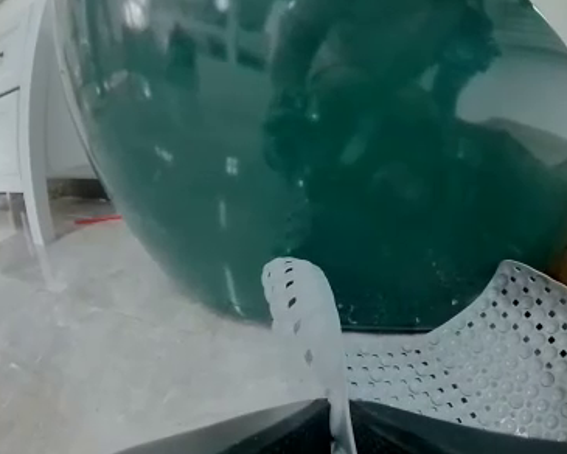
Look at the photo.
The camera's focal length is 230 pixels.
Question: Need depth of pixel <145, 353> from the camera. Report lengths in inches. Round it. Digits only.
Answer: 12

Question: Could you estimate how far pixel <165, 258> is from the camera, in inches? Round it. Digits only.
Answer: 14

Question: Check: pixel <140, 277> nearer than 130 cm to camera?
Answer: Yes.

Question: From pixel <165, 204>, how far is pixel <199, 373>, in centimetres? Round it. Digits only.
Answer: 23

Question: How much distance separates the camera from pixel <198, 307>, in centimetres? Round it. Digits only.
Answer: 42

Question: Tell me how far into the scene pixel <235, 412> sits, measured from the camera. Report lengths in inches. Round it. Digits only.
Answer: 9

